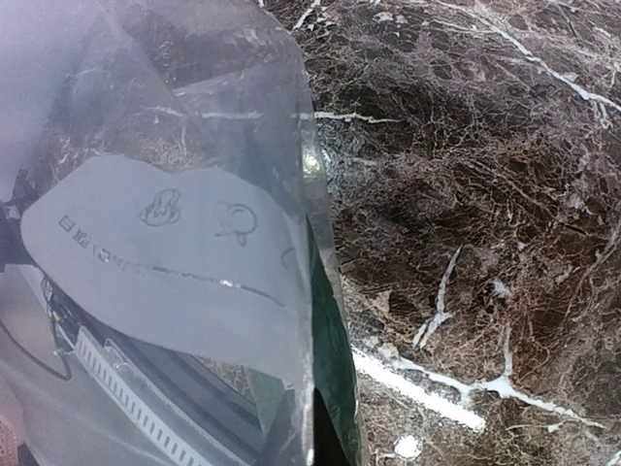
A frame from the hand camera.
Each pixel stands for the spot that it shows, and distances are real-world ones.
[INFO] dist point (363, 238) to point (361, 175): 4.4 cm.
[INFO] depth of point (347, 164): 23.0 cm.
[INFO] point (300, 67) to point (347, 164) dist: 9.8 cm.
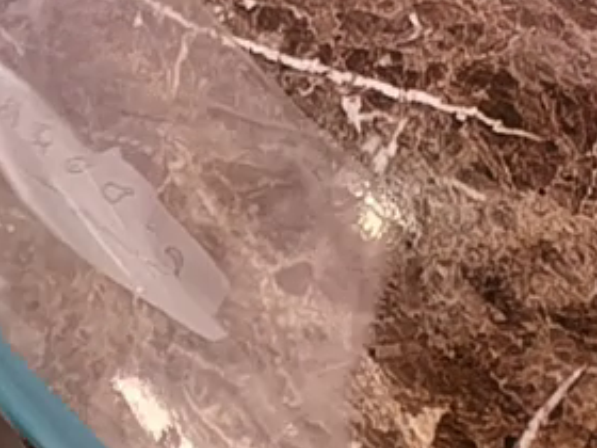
[INFO] dist point (436, 246) to point (542, 154): 5.9 cm.
[INFO] depth of point (190, 280): 32.9 cm.
[INFO] point (109, 312) to point (288, 120) dist: 12.4 cm.
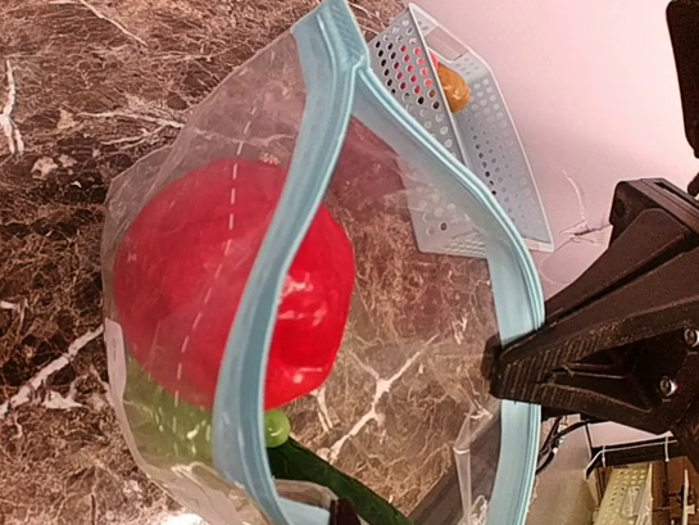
[INFO] dist point (489, 122) to point (371, 335): 39.4 cm.
[INFO] depth of point (371, 335): 35.4 cm.
[INFO] point (654, 330) to point (49, 96) dist: 31.4 cm.
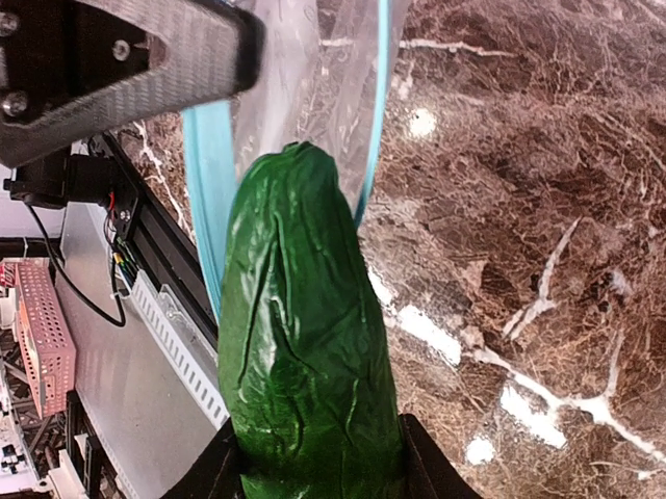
[INFO] dist point (618, 272) to point (277, 483): 17.3 cm.
[INFO] depth of point (412, 315): 19.7 cm.
[INFO] point (412, 315) to point (279, 78) dist: 19.7 cm.
